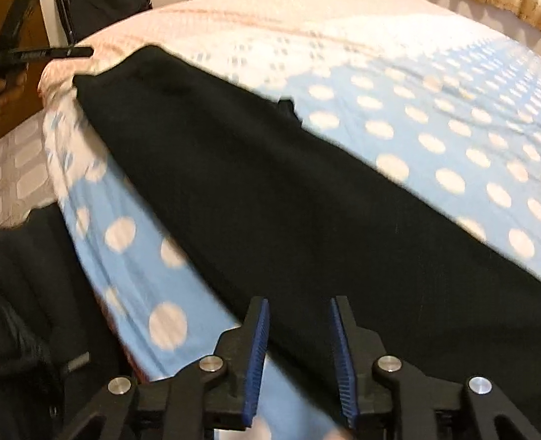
Q1. what's the real distance the point at (x=318, y=73) to the point at (x=112, y=92)
In cm, please. Roughly is fine. Format: JSON
A1. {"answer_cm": 27}

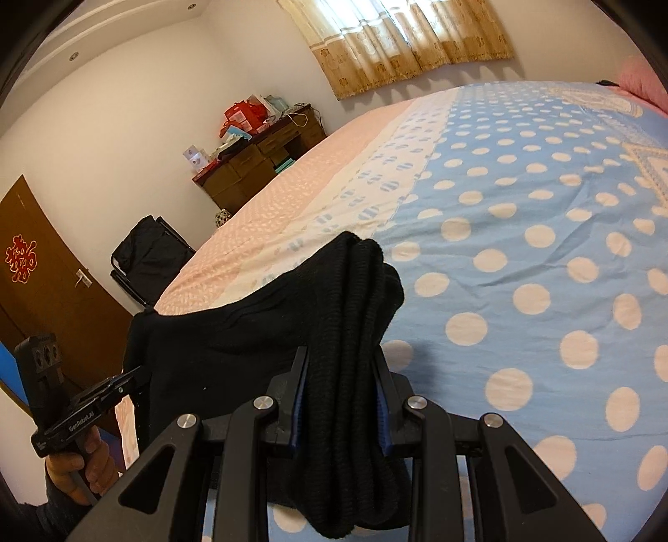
Q2. what's the real distance the black chair at (x=150, y=254) to the point at (x=211, y=225)
In cm, please. Roughly is fine. Format: JSON
A2. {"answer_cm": 65}

